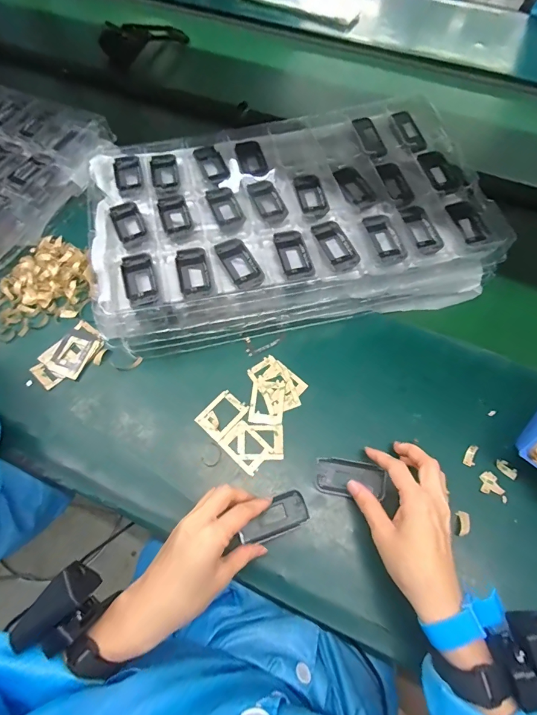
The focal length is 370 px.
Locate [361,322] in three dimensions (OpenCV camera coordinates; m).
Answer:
(0.126, -0.048, 0.501)

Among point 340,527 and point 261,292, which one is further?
point 261,292

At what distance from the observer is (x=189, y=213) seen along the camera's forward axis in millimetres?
479

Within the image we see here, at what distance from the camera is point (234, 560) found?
342 millimetres

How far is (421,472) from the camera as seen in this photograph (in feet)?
1.192

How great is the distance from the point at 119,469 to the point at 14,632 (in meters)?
0.157

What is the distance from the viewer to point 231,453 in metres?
0.423

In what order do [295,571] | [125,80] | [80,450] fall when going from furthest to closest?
1. [125,80]
2. [80,450]
3. [295,571]

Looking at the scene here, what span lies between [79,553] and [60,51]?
134.3 cm

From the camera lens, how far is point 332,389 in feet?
1.499

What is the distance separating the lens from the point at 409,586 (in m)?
0.306

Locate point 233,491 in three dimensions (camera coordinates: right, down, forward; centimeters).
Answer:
(-3.4, 13.0, 36.0)

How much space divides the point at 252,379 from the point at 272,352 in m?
0.044

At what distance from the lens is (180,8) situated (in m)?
0.928

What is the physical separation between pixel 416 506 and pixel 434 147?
0.496 m

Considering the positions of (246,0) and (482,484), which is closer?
(482,484)

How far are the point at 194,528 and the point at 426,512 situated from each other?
202mm

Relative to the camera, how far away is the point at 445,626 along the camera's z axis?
290 millimetres

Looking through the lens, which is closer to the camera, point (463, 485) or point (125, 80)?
point (463, 485)

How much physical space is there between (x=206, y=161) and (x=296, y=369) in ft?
1.101

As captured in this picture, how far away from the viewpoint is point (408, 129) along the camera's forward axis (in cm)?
55.4

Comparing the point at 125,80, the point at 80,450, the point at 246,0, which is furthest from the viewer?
the point at 246,0

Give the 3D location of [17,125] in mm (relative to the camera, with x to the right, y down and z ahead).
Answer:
(-399, -368, 586)
